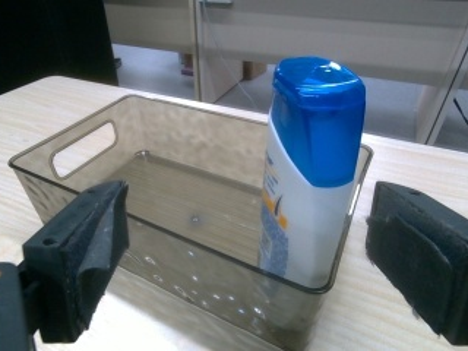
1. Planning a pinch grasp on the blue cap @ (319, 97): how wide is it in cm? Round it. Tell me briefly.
Edge to edge, the blue cap @ (319, 97) spans 4 cm.
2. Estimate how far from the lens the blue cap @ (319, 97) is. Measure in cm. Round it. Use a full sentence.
The image puts the blue cap @ (319, 97) at a depth of 12 cm.
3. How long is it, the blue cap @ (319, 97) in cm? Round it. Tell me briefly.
Lengthwise, the blue cap @ (319, 97) comes in at around 6 cm.
